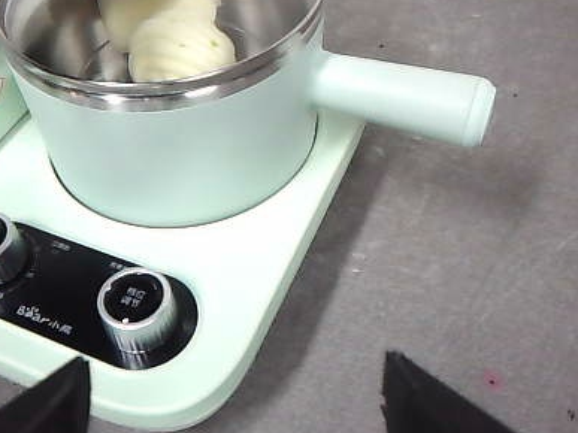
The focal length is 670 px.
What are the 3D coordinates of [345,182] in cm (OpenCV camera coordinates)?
(3.5, -2.1, 42.7)

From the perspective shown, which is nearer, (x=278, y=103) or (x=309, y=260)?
(x=278, y=103)

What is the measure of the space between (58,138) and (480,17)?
35.9 cm

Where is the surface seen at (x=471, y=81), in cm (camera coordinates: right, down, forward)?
(7.9, -5.9, 30.4)

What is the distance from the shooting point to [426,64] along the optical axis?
0.499 metres

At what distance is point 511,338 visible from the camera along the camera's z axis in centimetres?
35.8

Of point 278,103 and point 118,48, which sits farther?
point 118,48

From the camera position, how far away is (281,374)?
0.345 m

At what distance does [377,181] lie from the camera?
428 mm

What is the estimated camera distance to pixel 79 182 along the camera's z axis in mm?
328

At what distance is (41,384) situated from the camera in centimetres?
10.6

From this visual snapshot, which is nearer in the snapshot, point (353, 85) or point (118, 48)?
point (353, 85)

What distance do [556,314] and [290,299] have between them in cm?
13.8

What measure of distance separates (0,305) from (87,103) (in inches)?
4.23

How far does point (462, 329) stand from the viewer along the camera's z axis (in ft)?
1.186

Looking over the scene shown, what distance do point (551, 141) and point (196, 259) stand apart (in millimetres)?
254

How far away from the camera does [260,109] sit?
298mm

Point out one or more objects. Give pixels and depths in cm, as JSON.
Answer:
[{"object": "dials", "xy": [58, 284], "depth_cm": 31.4}]
